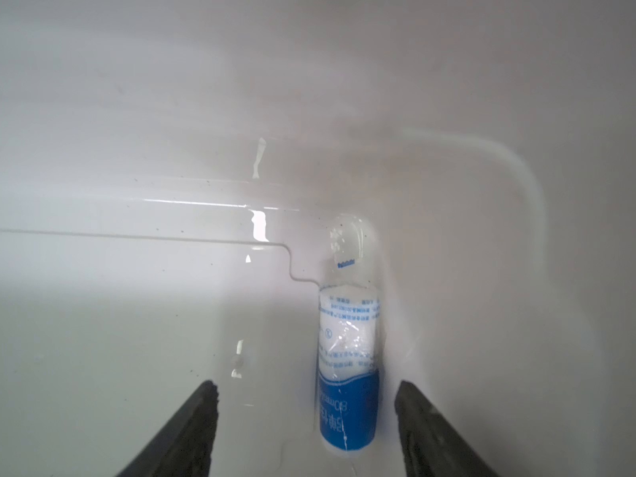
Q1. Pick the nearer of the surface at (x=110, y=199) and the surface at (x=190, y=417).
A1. the surface at (x=190, y=417)

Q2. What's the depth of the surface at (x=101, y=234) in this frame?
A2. about 14.4 cm

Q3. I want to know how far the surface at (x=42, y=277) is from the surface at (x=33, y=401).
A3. about 6.8 cm

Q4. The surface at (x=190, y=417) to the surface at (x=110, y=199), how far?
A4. about 12.5 cm

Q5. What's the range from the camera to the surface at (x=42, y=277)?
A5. about 14.1 cm

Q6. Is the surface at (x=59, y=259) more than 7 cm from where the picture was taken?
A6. yes

